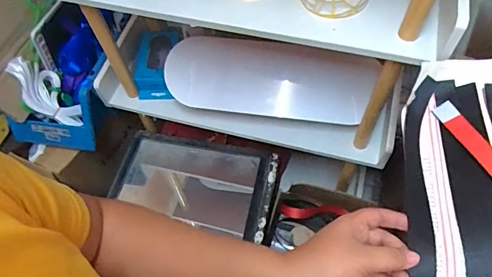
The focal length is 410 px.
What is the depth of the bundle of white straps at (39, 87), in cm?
90.6
